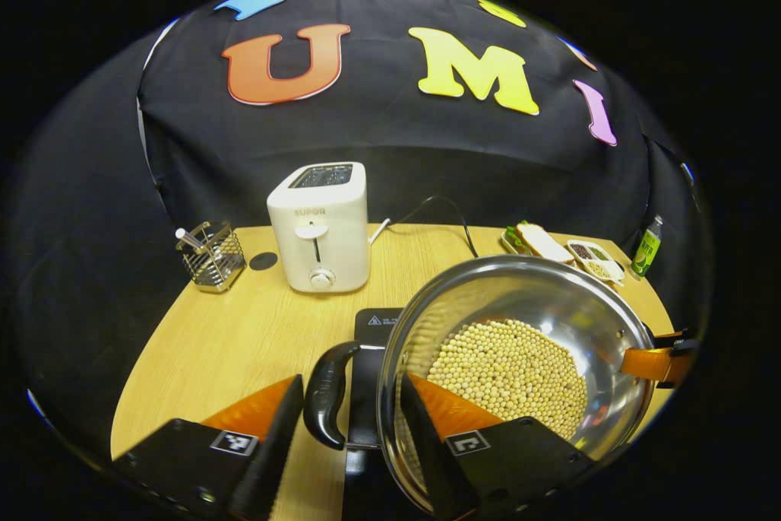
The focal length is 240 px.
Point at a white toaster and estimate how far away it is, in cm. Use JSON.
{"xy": [317, 202], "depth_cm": 24.4}
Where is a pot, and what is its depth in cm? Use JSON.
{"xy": [530, 290], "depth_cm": 18.9}
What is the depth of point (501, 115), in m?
0.375
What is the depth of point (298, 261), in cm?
29.4
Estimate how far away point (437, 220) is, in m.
0.565
